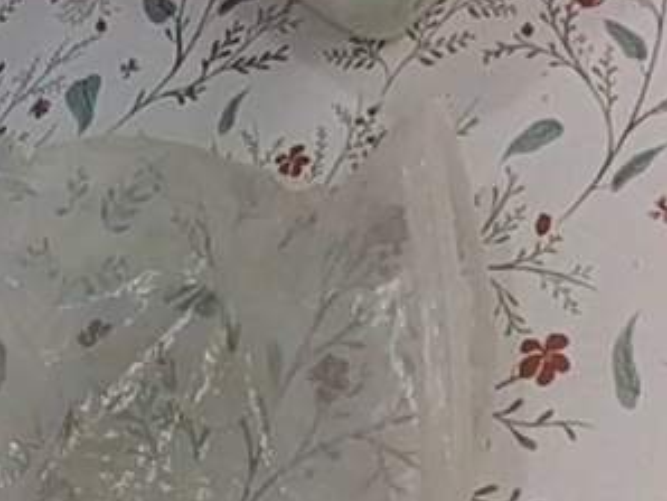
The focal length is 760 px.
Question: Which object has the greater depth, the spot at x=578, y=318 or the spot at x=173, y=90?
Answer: the spot at x=173, y=90

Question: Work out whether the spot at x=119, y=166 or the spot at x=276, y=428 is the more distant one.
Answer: the spot at x=119, y=166

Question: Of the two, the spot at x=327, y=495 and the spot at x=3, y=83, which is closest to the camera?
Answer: the spot at x=327, y=495

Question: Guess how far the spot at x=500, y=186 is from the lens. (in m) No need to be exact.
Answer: roughly 0.27 meters

